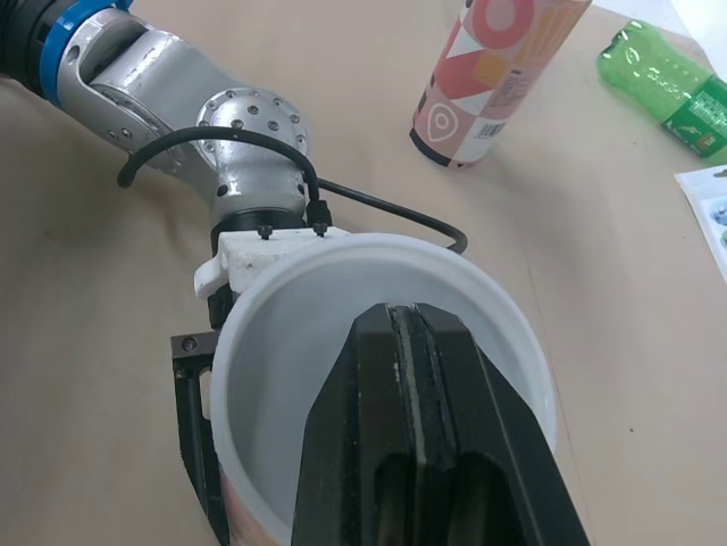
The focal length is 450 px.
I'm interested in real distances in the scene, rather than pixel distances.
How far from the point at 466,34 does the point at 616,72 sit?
285mm

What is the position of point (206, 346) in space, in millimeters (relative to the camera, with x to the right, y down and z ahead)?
(-62, 27, 171)

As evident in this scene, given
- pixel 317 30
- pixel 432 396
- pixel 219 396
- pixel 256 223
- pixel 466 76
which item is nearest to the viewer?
pixel 432 396

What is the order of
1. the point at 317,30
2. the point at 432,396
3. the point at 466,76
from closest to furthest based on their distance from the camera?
the point at 432,396 < the point at 466,76 < the point at 317,30

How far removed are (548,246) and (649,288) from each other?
0.086m

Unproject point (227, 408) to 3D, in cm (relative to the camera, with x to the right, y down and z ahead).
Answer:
(-2.8, 2.7, 9.0)

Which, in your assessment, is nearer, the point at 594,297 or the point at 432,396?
the point at 432,396

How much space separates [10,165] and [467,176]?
0.956ft

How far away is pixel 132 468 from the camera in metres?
0.188

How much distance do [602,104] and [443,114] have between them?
24.3 centimetres

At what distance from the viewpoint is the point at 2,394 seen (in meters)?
0.189

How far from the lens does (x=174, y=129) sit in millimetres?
201

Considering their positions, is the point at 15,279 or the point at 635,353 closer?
the point at 15,279

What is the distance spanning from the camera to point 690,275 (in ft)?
1.165

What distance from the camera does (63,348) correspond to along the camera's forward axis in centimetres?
20.4

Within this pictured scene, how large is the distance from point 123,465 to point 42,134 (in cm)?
19.9

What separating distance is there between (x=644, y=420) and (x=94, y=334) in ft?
1.029

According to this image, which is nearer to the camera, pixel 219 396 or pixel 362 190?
pixel 219 396

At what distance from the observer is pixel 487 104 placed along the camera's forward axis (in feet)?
0.953

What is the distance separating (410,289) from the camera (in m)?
0.099

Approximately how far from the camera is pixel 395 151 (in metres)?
0.332

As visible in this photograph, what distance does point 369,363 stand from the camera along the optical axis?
6.7cm

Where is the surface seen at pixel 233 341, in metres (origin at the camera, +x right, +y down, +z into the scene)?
(-0.027, 0.013, 0.090)
